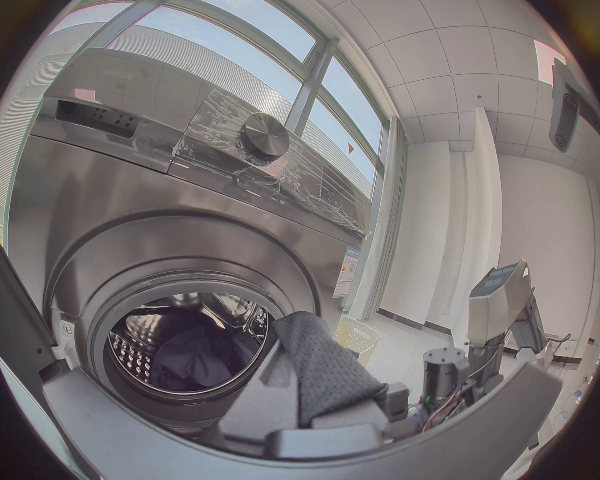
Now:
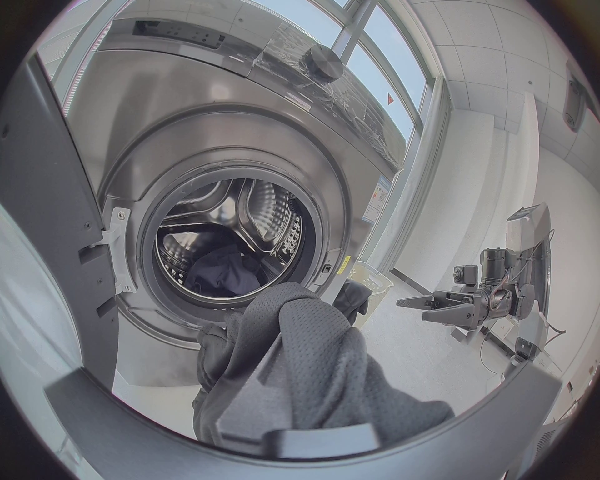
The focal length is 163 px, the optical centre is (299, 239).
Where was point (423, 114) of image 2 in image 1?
[382, 156]
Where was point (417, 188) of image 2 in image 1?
[387, 227]
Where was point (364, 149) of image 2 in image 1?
[324, 228]
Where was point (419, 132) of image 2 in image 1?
[381, 174]
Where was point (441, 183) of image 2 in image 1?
[409, 217]
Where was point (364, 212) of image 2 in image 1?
[334, 290]
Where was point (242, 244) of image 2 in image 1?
[210, 324]
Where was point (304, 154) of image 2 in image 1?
[252, 251]
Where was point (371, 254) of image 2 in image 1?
[354, 300]
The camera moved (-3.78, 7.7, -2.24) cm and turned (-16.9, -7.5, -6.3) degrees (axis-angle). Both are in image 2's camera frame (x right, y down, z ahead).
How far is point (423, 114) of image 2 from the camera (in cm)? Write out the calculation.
Match in image 1: (382, 156)
Lens distortion: too large to triangulate
Depth by eye ≈ 142.2 cm
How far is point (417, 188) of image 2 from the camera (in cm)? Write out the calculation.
Match in image 1: (387, 227)
Lens distortion: too large to triangulate
Depth by eye ≈ 155.0 cm
